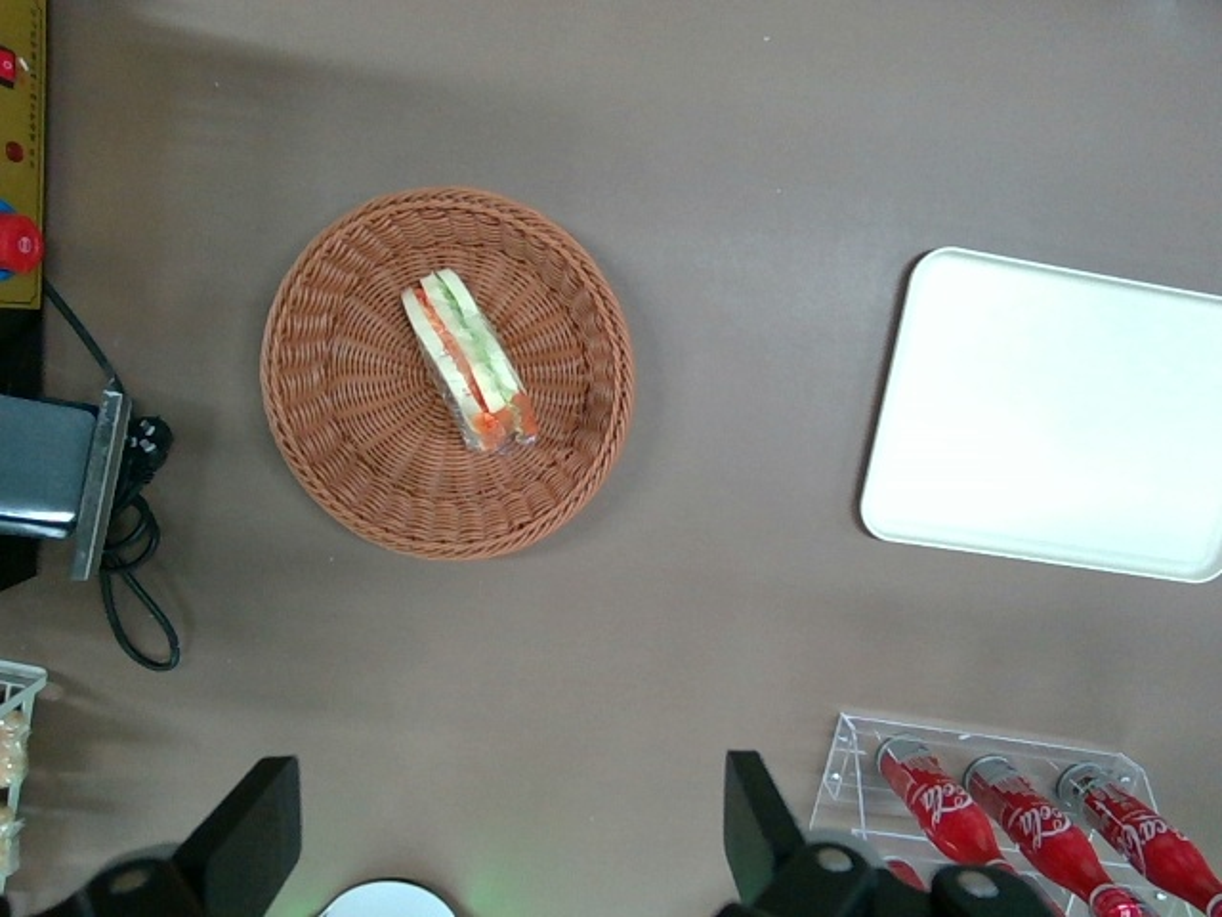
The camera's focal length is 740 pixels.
how wide is the basket at pixel x=335, y=447, more than 0.2 m? Answer: yes
What depth does the camera see the sandwich at pixel x=468, y=358 at? In m, please. Leave out the unit. Answer: 0.542
